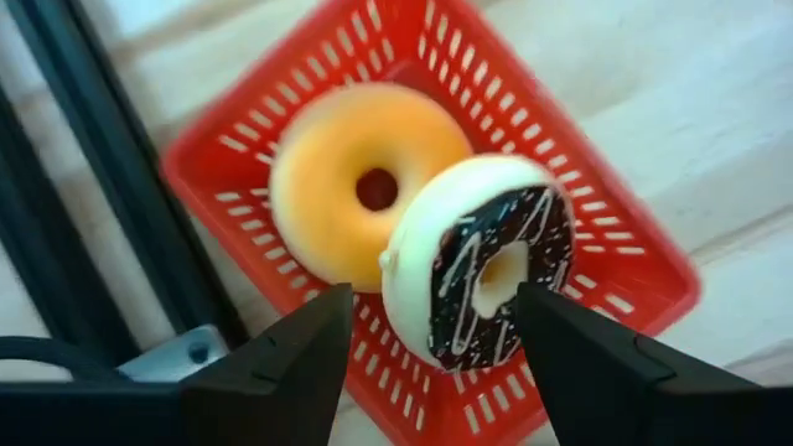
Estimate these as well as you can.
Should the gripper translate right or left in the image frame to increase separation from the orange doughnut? Right.
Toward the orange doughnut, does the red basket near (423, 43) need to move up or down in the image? Down.
